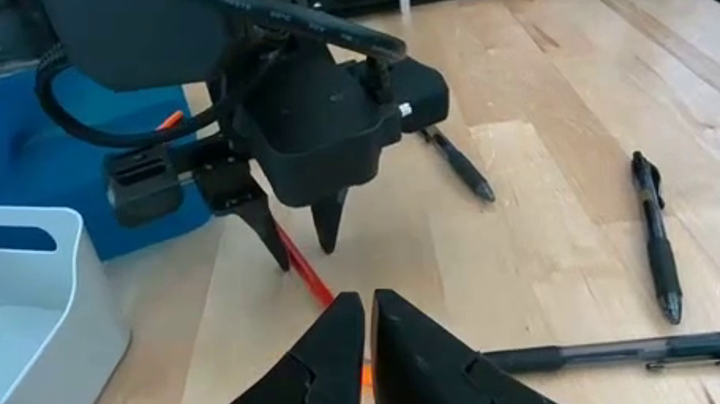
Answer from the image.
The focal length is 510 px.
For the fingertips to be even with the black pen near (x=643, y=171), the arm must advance 21.6 cm.
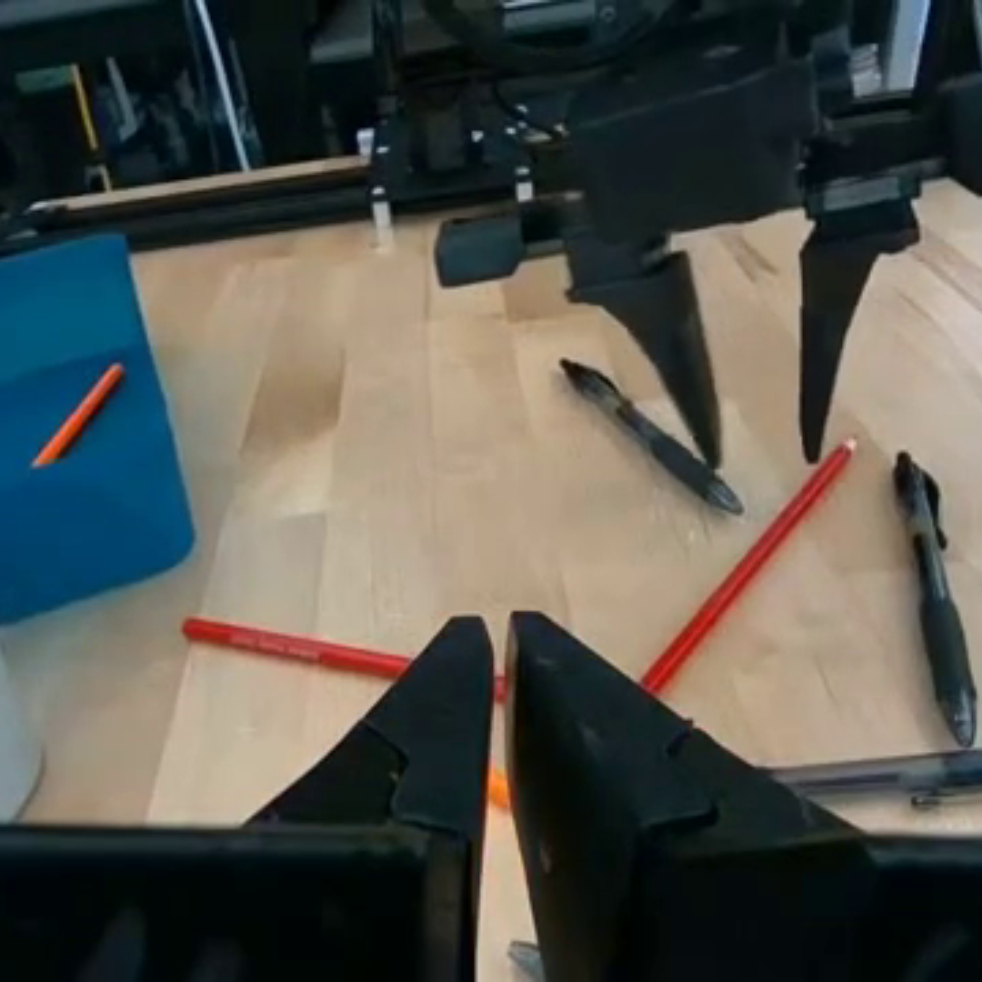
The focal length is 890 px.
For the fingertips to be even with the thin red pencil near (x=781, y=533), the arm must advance 21.1 cm.
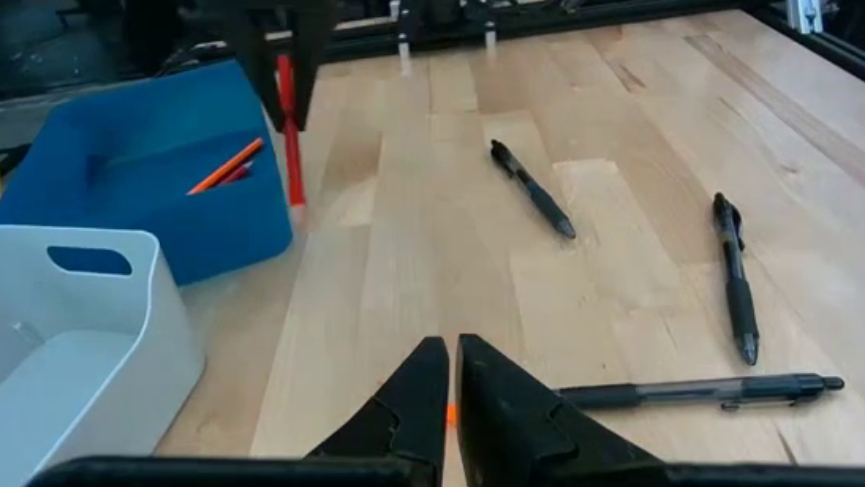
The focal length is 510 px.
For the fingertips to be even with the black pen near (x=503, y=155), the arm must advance 31.7 cm.
